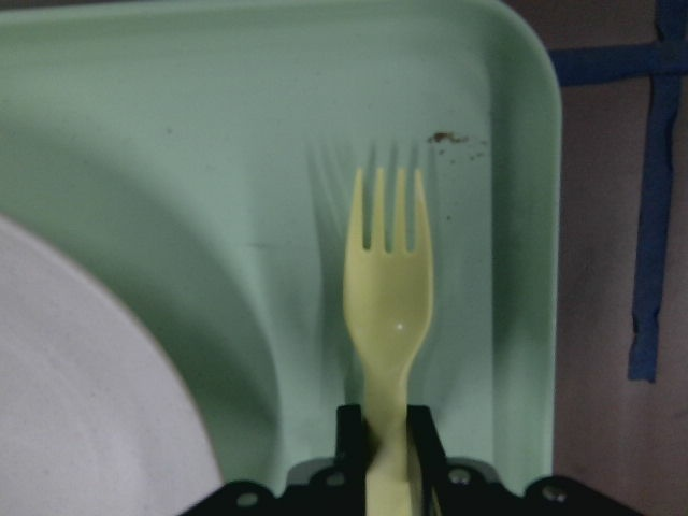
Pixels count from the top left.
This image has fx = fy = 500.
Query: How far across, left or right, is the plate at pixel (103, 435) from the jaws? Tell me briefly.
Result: About 8.4 centimetres to the left, I think.
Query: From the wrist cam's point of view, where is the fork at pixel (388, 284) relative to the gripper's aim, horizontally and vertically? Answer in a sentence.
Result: I'd say 0.1 centimetres to the right and 5.2 centimetres up.
